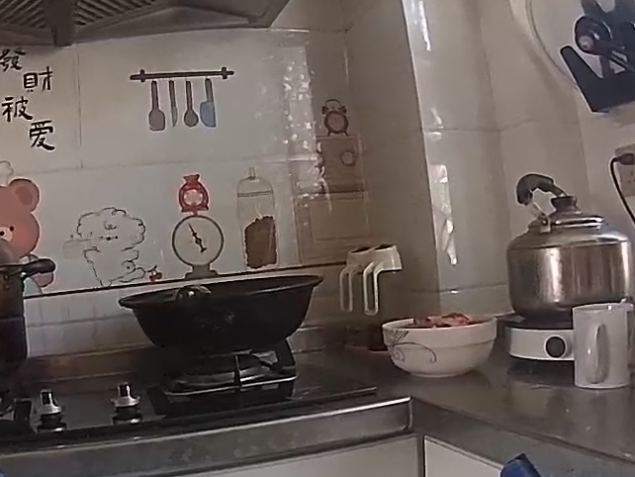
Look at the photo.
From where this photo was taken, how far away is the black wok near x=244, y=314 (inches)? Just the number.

33.7

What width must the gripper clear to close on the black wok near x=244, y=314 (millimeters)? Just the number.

107

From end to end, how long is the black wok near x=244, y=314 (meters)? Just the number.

0.253

